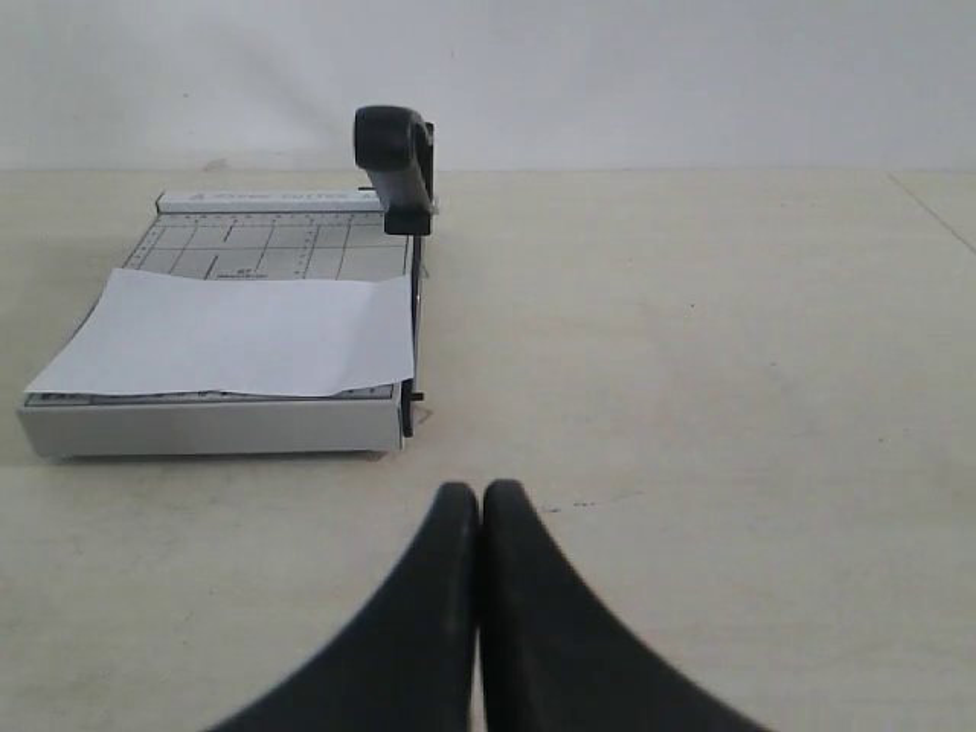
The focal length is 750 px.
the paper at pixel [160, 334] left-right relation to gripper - Left
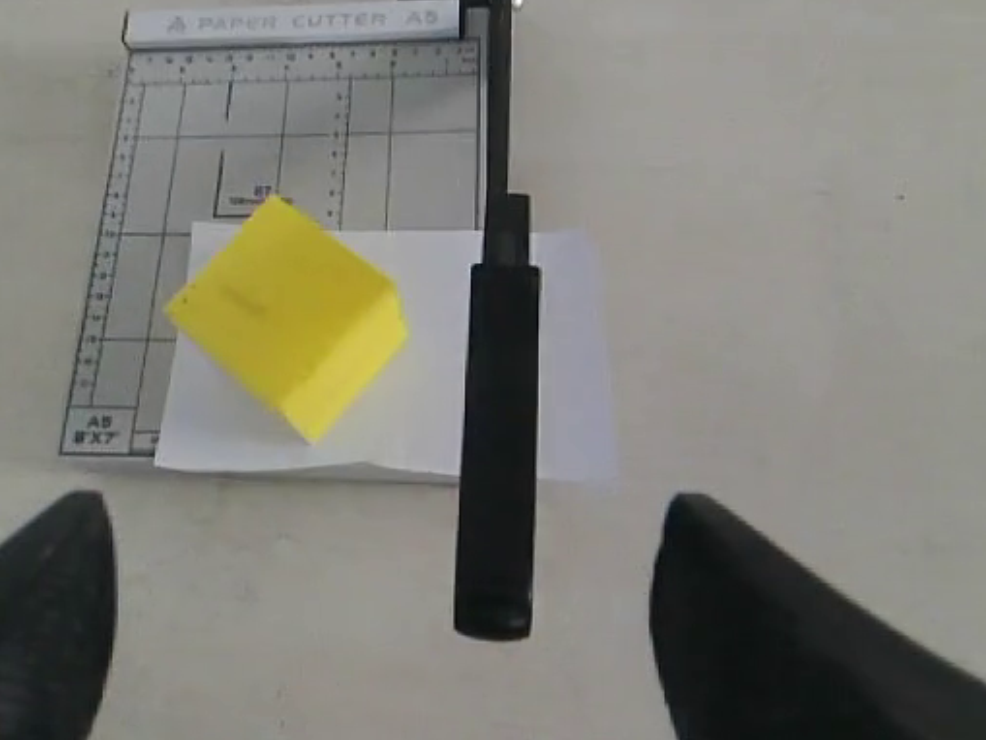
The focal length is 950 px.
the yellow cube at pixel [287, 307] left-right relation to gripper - Left
